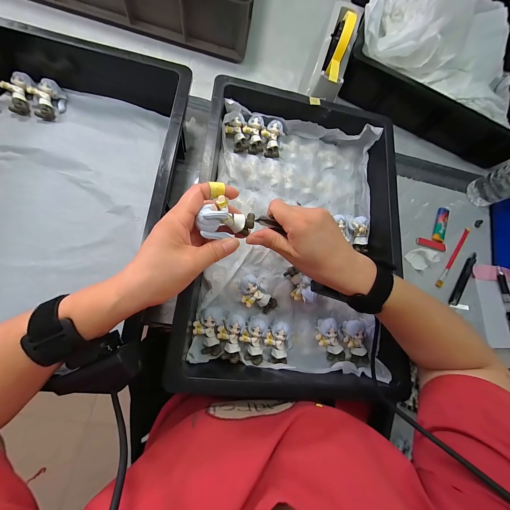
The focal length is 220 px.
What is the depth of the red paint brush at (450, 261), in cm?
44.0
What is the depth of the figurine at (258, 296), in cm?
32.4
